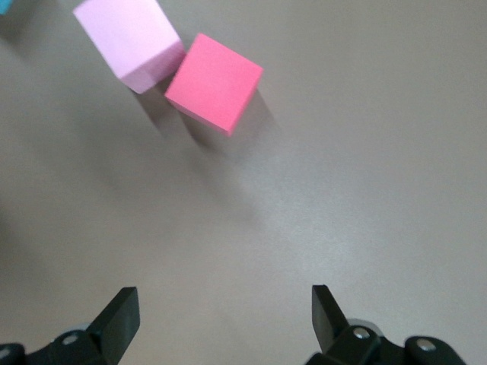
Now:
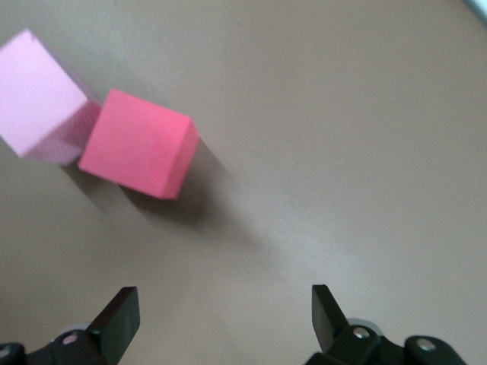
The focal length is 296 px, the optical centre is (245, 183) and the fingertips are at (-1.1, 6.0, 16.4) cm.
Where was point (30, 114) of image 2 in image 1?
[130, 44]
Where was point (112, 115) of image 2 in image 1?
[198, 56]
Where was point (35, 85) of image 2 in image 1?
[137, 20]
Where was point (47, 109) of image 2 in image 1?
[145, 43]
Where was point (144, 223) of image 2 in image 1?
[199, 155]
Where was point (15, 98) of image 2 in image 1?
[120, 29]
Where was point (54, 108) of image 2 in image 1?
[151, 42]
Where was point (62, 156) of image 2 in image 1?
[143, 85]
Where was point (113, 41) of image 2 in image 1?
out of view
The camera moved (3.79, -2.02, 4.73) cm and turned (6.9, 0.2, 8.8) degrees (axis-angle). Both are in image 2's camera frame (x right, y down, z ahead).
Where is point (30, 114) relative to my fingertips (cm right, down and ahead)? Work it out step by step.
In image 1: (130, 44)
Lens distortion: small
With the camera's turn undone = (130, 44) rotated by (-6.9, -0.2, -8.8) degrees = (117, 103)
Shift in x = 117 - 30 = 87 px
Pixels from centre = 117 - 245 = -128 px
Depth = (focal length × move right - pixels from centre × move ahead) / shift = (296 × 3.79 - (-128) × 4.73) / 87 = (1121.84 - (-605.44)) / 87 = 1727.28 / 87 = 19.9 cm
Right of the camera ≈ -14.7 cm
Down from the camera ≈ -4.7 cm
Offset = (right, down, depth) - fingertips = (-14.7, -4.7, 19.9) - (-1.1, 6.0, 16.4) = (-13.6, -10.7, 3.5) cm
If I closed now, would that point be between the fingertips? no
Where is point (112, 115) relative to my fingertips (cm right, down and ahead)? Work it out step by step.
In image 1: (198, 56)
Lens distortion: small
With the camera's turn undone = (198, 56) rotated by (-6.9, -0.2, -8.8) degrees = (183, 104)
Shift in x = 183 - 112 = 71 px
Pixels from centre = 183 - 245 = -62 px
Depth = (focal length × move right - pixels from centre × move ahead) / shift = (296 × 3.79 - (-62) × 4.73) / 71 = (1121.84 - (-293.26)) / 71 = 1415.1 / 71 = 19.9 cm
Right of the camera = (x - centre x) × depth / focal length = (112 - 245) × 19.9 / 296 = -8.9 cm
Down from the camera = (y - centre y) × depth / focal length = (115 - 183) × 19.9 / 296 = -4.6 cm
Offset = (right, down, depth) - fingertips = (-8.9, -4.6, 19.9) - (-1.1, 6.0, 16.4) = (-7.8, -10.6, 3.5) cm
If I closed now, would that point be between the fingertips? no
